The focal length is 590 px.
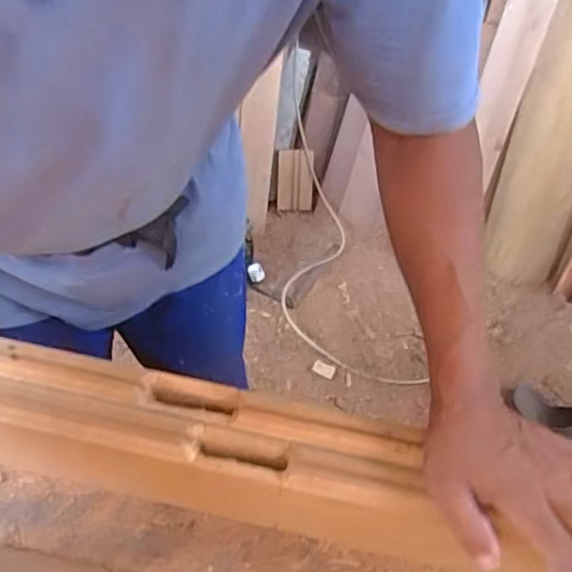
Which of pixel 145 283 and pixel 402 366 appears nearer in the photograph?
pixel 145 283

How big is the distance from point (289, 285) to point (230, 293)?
0.794 m

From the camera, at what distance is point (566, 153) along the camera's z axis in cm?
146.4

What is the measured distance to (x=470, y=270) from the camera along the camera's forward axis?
447 mm

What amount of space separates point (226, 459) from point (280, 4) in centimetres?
32.4

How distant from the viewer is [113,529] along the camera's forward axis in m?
0.509

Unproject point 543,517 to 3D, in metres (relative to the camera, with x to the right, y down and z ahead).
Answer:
(0.176, 0.159, 0.402)

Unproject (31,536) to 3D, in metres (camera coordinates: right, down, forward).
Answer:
(-0.220, 0.216, 0.507)

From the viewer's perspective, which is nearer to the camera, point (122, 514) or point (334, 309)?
point (122, 514)

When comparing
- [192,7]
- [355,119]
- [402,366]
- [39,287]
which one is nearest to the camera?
[192,7]

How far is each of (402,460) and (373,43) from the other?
0.982 feet

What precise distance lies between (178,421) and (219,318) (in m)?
0.304

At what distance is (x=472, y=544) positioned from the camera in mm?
411

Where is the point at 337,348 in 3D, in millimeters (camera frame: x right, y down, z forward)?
(123, 151, 1414)

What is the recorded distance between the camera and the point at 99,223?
453 mm

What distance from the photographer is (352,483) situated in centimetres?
44.4

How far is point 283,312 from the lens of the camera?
1466mm

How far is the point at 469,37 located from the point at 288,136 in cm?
142.2

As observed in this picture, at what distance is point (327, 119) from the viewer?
1.724m

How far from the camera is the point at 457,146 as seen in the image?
1.457ft

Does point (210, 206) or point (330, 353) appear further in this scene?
point (330, 353)

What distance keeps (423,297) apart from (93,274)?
31.9cm

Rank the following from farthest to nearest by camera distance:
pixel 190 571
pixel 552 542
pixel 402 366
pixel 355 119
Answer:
pixel 355 119
pixel 402 366
pixel 190 571
pixel 552 542
